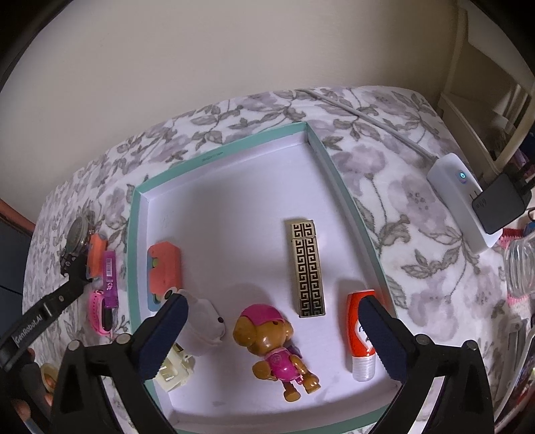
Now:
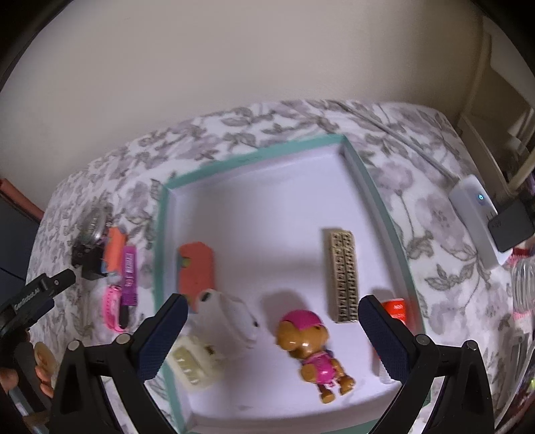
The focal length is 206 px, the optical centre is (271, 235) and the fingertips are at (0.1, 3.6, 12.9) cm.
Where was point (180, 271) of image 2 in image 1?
[149, 271]
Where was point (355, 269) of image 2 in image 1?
[317, 260]
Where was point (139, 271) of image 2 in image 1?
[119, 274]
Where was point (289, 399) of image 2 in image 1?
[259, 396]
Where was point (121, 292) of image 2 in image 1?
[103, 296]
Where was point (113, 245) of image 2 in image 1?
[95, 251]
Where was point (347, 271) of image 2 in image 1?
[309, 263]
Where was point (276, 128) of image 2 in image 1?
[242, 122]
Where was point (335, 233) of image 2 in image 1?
[296, 224]
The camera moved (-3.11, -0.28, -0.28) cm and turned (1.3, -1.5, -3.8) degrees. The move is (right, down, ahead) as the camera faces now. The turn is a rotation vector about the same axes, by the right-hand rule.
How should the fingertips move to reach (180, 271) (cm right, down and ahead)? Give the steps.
In image 1: (149, 271)
Lens distortion: too large to triangulate
Depth ≈ 18.6 cm
Right of the camera ≈ -8.9 cm
Down from the camera ≈ 3.6 cm
Offset = (right, down, depth) - fingertips = (-8.9, 3.6, 18.6) - (0.1, 3.6, 12.9) = (-9.0, 0.0, 5.7) cm
Between the fingers? no
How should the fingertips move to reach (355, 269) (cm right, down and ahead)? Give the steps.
In image 1: (317, 260)
Lens distortion: too large to triangulate
Depth ≈ 16.1 cm
Right of the camera ≈ 7.0 cm
Down from the camera ≈ 2.9 cm
Offset = (right, down, depth) - fingertips = (7.0, 2.9, 16.1) - (0.1, 3.6, 12.9) = (6.9, -0.7, 3.2) cm
Between the fingers? no
